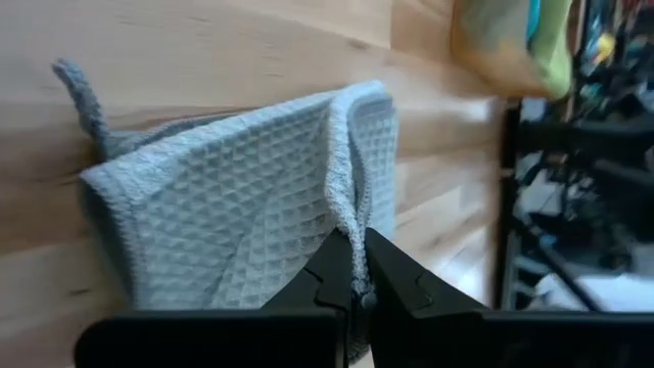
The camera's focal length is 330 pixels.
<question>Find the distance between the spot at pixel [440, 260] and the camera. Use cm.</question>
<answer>38.6 cm.</answer>
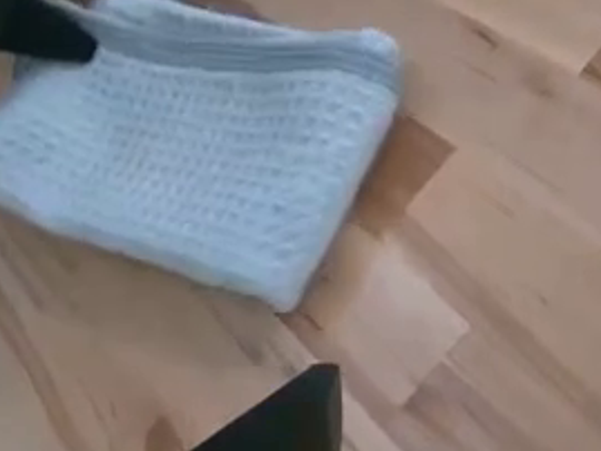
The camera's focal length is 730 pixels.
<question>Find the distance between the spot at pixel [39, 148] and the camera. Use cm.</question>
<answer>32.0 cm.</answer>
